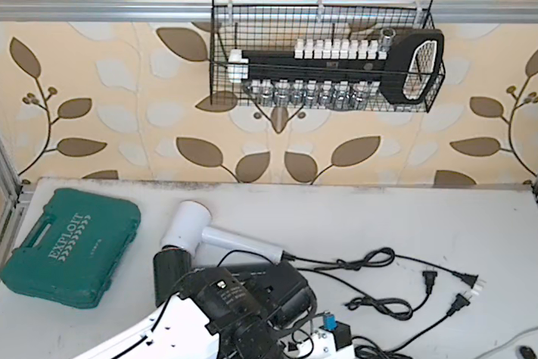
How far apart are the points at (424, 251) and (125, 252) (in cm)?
59.9
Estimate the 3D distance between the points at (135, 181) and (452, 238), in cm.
69.1
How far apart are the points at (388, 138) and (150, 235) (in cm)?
53.5
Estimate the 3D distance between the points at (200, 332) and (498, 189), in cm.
96.1
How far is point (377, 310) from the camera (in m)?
1.027
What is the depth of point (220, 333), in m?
0.517
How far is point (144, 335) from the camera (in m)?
0.496
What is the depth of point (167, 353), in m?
0.494
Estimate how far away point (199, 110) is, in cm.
111.6
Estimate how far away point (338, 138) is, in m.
1.174
